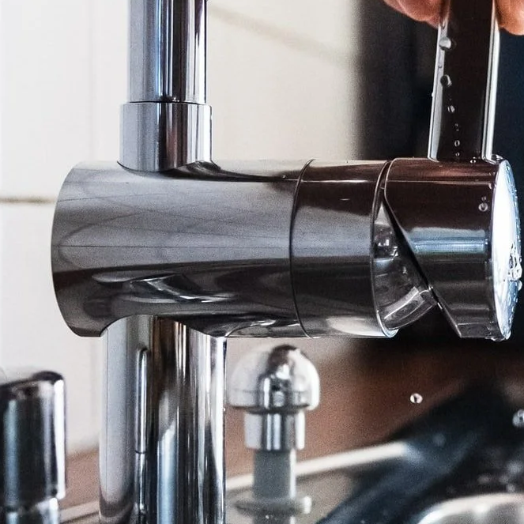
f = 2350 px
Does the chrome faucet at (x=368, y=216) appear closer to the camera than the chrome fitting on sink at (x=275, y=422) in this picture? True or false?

True

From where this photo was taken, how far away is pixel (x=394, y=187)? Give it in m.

Approx. 0.621 m

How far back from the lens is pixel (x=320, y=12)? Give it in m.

Approx. 0.932 m

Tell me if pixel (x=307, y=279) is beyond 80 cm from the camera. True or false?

False

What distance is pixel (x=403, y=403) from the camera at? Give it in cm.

Approx. 91.2 cm

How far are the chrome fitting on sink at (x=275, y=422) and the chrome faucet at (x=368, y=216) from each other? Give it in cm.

Approx. 14.7 cm

